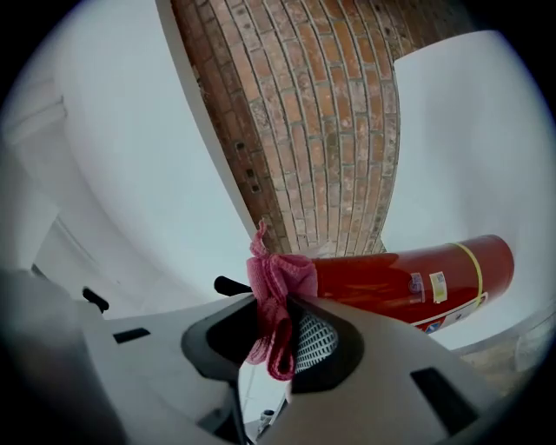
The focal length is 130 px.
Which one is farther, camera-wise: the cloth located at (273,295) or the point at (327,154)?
The point at (327,154).
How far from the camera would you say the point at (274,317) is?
Roughly 9.3 centimetres.
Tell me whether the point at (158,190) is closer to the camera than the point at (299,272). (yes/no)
No.
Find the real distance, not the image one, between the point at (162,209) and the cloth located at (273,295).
Roughly 83.5 centimetres.
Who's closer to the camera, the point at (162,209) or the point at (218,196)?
The point at (218,196).
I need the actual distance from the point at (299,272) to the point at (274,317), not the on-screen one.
Roughly 4.2 centimetres.
